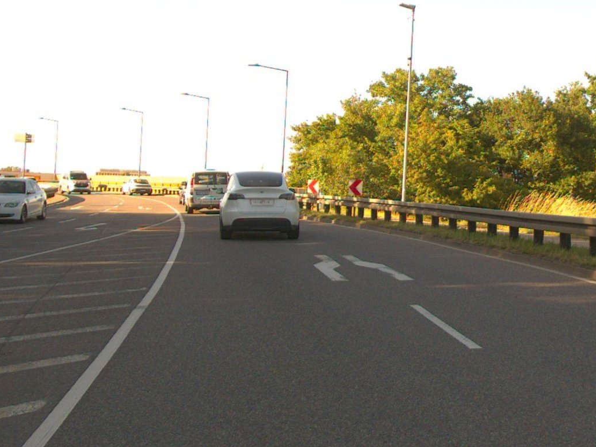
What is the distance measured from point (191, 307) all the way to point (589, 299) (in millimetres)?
4959

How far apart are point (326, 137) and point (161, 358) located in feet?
175

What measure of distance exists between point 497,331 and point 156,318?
3737mm

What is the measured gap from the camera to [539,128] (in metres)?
55.9

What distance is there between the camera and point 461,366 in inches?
299

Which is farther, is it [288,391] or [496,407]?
[288,391]

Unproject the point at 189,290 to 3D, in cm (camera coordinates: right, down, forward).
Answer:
(-146, 86, 1299)

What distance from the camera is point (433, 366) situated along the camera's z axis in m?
7.65

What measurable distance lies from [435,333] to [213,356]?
231cm

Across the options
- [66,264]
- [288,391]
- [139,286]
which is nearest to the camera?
[288,391]

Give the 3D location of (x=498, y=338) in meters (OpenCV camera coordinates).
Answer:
(1.91, 1.05, 8.84)

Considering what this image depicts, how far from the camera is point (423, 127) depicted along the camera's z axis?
49064 mm

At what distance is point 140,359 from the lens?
8.14m

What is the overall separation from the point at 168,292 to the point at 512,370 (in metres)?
6.39

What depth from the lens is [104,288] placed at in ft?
44.0

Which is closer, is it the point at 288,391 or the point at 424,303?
the point at 288,391

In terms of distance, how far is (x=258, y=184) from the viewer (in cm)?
2256

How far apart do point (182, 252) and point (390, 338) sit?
10.9 meters

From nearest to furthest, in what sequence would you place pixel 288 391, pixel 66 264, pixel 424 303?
1. pixel 288 391
2. pixel 424 303
3. pixel 66 264

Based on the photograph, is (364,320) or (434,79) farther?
(434,79)

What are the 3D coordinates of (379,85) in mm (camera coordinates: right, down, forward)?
(5544, -8917, 63245)

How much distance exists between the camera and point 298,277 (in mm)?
14505

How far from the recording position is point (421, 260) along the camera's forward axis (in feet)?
58.8
